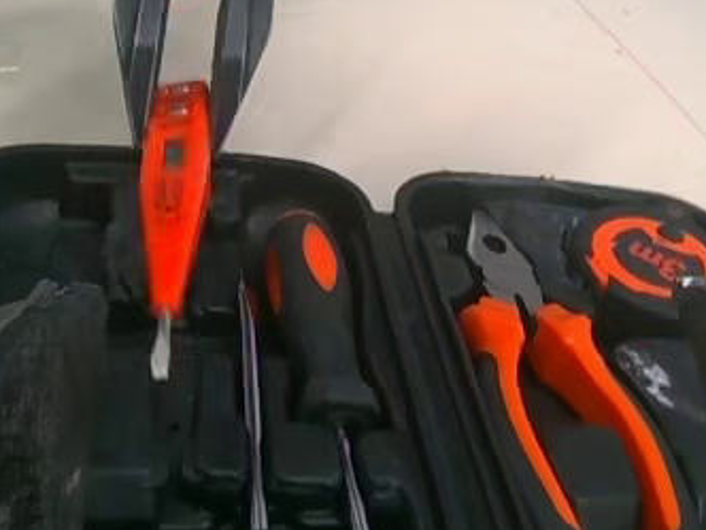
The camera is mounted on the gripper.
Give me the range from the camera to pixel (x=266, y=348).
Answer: 25.1 cm.
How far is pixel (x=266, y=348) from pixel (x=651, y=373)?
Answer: 12.1 cm.
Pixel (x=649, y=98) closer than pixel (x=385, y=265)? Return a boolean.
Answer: False
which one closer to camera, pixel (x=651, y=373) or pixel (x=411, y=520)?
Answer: Pixel (x=411, y=520).
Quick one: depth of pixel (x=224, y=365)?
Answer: 24.0 cm.
